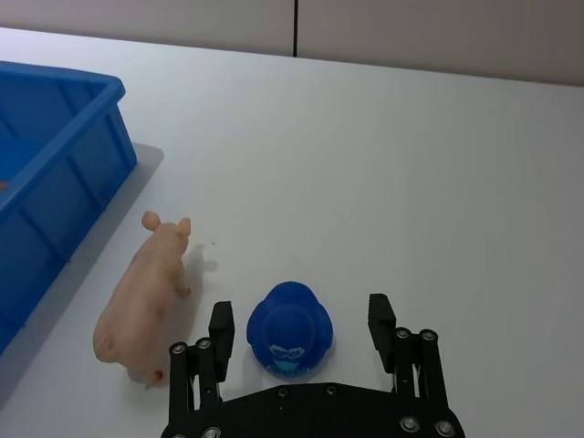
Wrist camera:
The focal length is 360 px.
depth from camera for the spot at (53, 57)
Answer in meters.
0.418
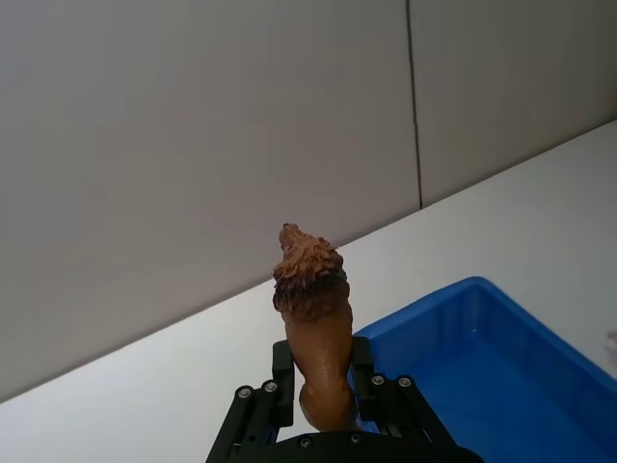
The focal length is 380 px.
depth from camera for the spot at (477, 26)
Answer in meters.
0.480
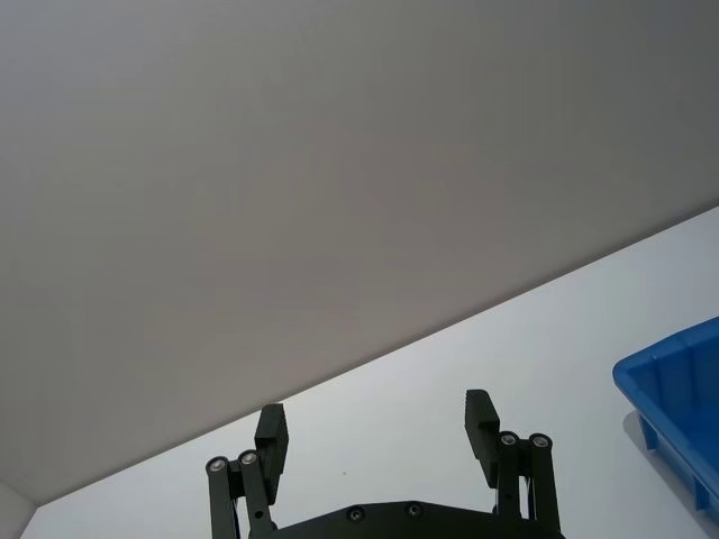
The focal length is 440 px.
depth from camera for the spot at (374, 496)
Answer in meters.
0.367
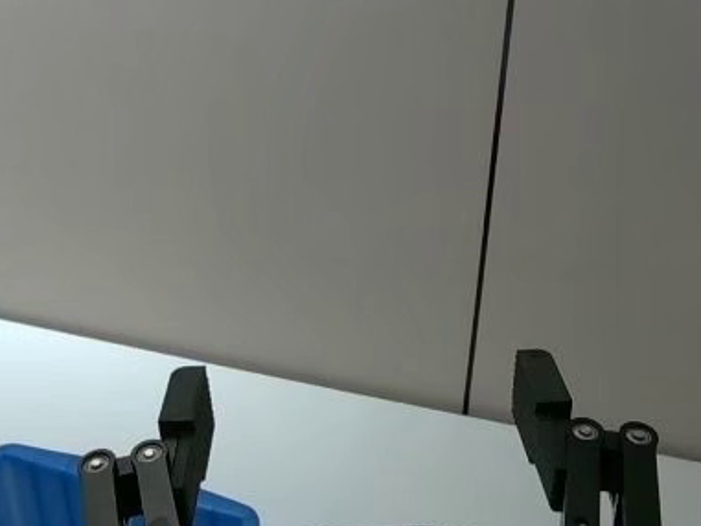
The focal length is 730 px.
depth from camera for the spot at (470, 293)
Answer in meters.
0.556
